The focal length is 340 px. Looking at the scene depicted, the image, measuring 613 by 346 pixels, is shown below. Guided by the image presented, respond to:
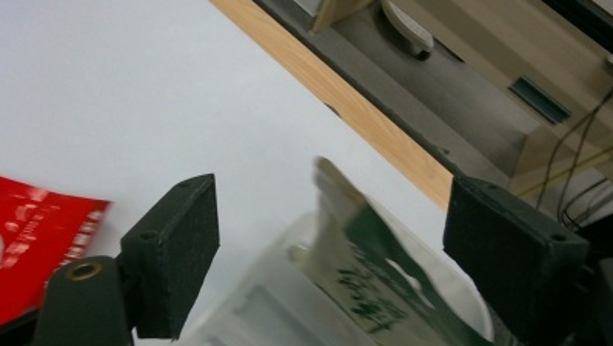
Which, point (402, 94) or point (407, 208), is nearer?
point (407, 208)

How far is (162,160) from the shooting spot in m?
0.29

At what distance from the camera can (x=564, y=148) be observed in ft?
4.02

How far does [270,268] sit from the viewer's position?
277mm

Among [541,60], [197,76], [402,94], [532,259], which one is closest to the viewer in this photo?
[532,259]

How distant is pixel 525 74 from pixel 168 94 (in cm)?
125.7

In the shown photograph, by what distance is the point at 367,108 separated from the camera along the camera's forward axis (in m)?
0.47

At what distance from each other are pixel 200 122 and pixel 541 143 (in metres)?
1.71

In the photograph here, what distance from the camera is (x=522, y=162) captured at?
155.2cm

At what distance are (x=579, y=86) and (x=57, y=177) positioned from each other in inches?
55.05

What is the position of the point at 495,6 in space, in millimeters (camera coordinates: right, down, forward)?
(632, -558, 1120)

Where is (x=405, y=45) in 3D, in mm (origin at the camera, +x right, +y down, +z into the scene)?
(532, -686, 1795)

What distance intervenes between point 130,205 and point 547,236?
0.889ft

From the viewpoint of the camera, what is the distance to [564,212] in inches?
54.96

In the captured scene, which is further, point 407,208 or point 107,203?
point 407,208

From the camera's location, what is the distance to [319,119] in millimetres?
390

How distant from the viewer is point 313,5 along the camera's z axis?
57.93 inches

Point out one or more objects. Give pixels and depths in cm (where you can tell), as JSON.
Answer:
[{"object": "bin", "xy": [270, 319], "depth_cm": 25.7}, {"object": "green pouch", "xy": [376, 296]}]
